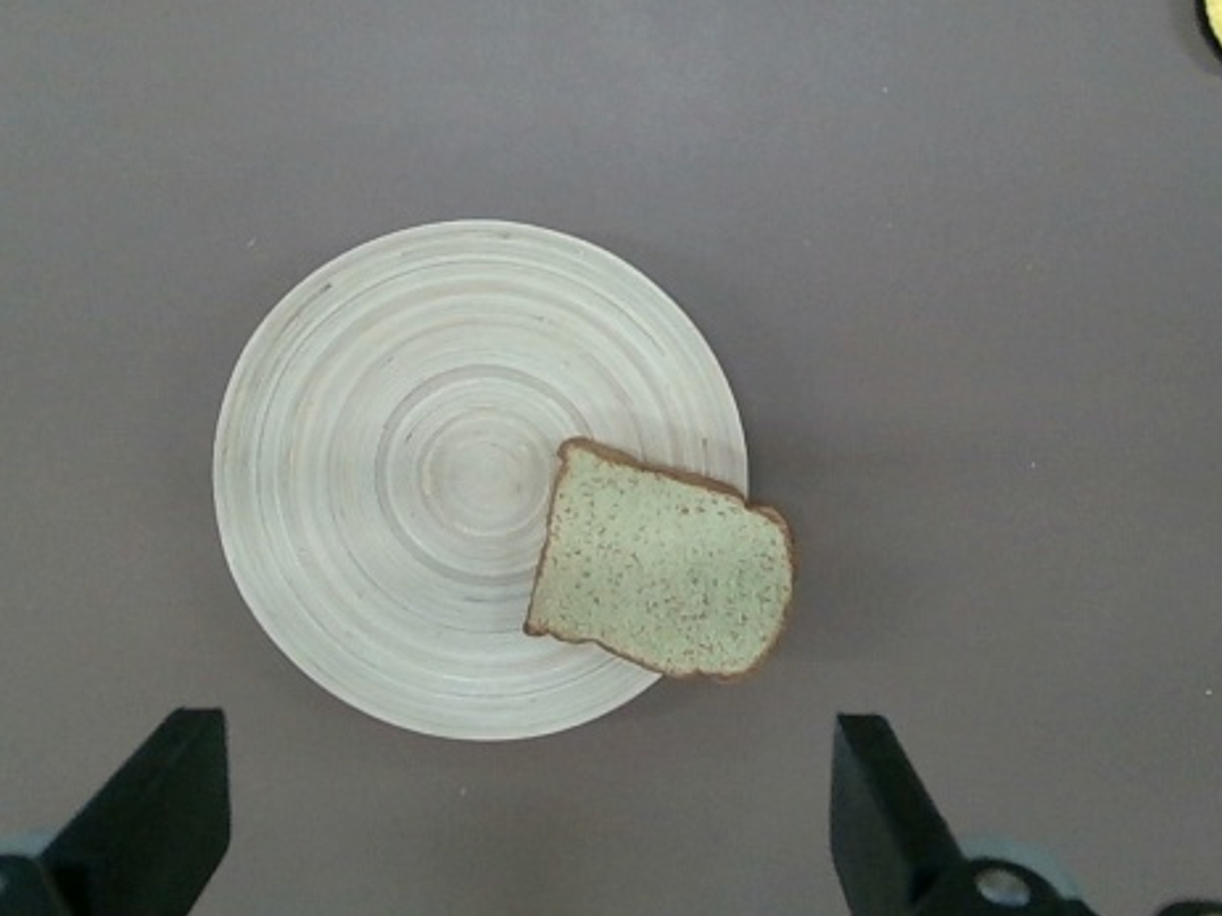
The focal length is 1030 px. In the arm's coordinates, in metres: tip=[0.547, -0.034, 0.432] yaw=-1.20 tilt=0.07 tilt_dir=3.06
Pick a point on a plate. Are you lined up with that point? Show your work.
Plate: at (407, 394)
Where the gripper would land: (603, 347)
Gap right in the image ≈ -0.112 m
Gap up in the image ≈ -0.026 m
Image right, in the arm's axes = (cos(yaw), sin(yaw)) = (cos(-1.20), sin(-1.20)) = (0.362, -0.932)
Image up, in the arm's axes = (-sin(yaw), cos(yaw)) = (0.932, 0.362)
Move = gap right × image right + gap up × image up = -0.112 × (0.362, -0.932) + (-0.026) × (0.932, 0.362) = (-0.065, 0.095) m
Goal = tip + move = (0.547, -0.034) + (-0.065, 0.095) = (0.482, 0.061) m
Length of the move = √((-0.065)² + 0.095²) = 0.115 m
Lined up (within 0.02 m)? 0.115 ≥ 0.02, so no
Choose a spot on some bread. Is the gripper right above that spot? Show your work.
Bread: at (663, 571)
Where the gripper would land: (603, 347)
Gap right in the image ≈ 0.032 m
Gap up in the image ≈ -0.120 m
Image right, in the arm's axes = (cos(yaw), sin(yaw)) = (cos(-1.20), sin(-1.20)) = (0.362, -0.932)
Image up, in the arm's axes = (-sin(yaw), cos(yaw)) = (0.932, 0.362)
Move = gap right × image right + gap up × image up = 0.032 × (0.362, -0.932) + (-0.120) × (0.932, 0.362) = (-0.100, -0.073) m
Goal = tip + move = (0.547, -0.034) + (-0.100, -0.073) = (0.447, -0.107) m
Length of the move = √((-0.100)² + (-0.073)²) = 0.124 m
Lined up (within 0.02 m)? 0.124 ≥ 0.02, so no
